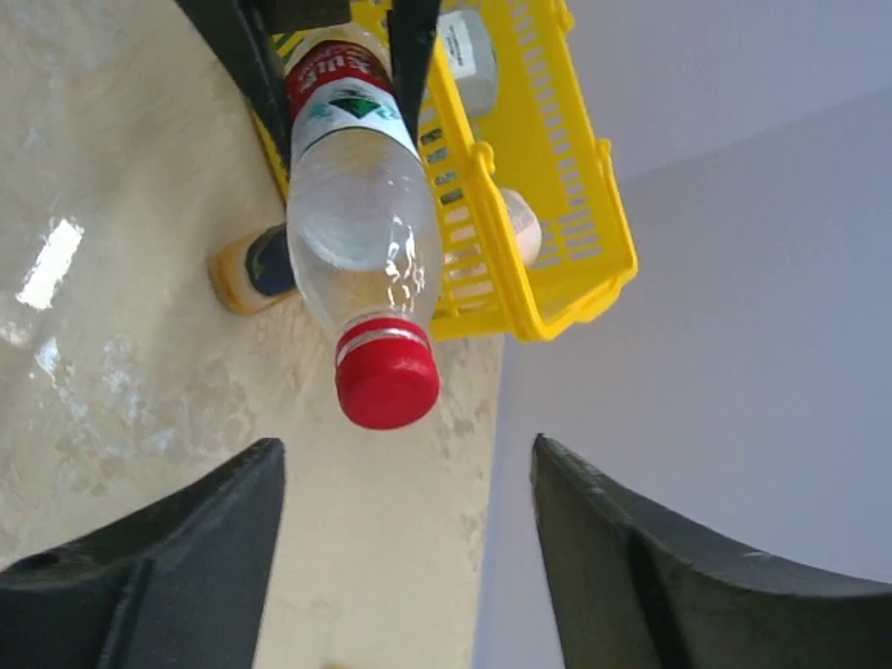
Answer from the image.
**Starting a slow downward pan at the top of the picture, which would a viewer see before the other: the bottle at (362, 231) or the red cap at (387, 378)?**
The bottle

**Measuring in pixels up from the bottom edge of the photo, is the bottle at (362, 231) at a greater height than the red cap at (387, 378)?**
Yes

